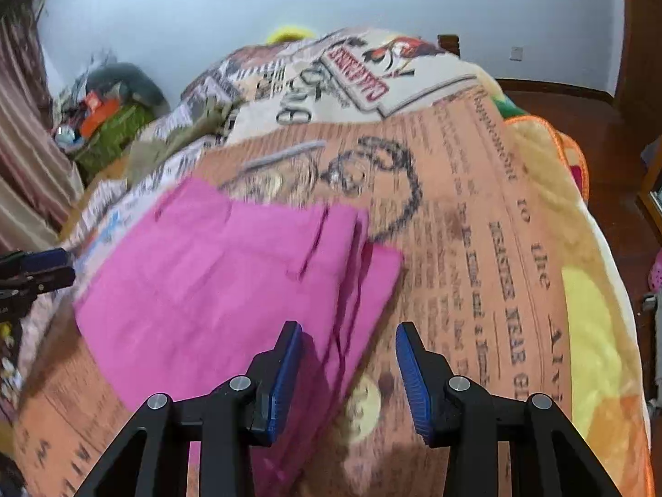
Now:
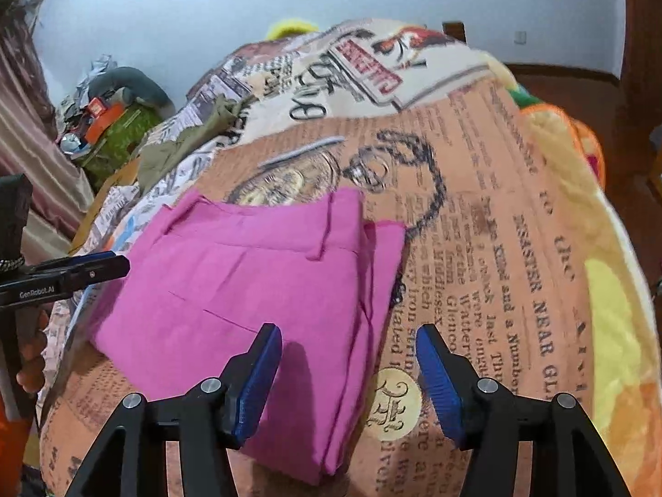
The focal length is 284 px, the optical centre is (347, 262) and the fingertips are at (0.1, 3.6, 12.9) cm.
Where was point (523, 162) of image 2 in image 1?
[503, 170]
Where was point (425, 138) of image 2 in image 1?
[406, 145]
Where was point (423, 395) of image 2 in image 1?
[383, 397]
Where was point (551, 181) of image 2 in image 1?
[531, 190]
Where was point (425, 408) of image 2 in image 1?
[384, 412]
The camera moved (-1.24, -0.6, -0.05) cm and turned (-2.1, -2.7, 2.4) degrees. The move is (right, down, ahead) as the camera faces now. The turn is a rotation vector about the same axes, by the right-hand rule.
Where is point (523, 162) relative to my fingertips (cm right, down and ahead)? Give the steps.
Match in image 1: (503, 170)
Lens distortion: too large to triangulate
Depth ≈ 20.8 cm
Right of the camera ≈ 15.9 cm
Down from the camera ≈ -9.0 cm
From the fingertips = (right, down, depth) − fingertips = (15.9, -9.0, 20.8) − (0.1, 3.6, 12.9) = (15.8, -12.6, 7.9) cm
Between the fingers? no
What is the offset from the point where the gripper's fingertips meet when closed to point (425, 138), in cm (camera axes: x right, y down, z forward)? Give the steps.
Match in image 1: (406, 145)
Lens distortion: too large to triangulate
Depth ≈ 26.8 cm
Right of the camera ≈ 8.2 cm
Down from the camera ≈ -12.9 cm
From the fingertips = (right, down, depth) − fingertips = (8.2, -12.9, 26.8) − (0.1, 3.6, 12.9) = (8.1, -16.5, 13.9) cm
Between the fingers? no
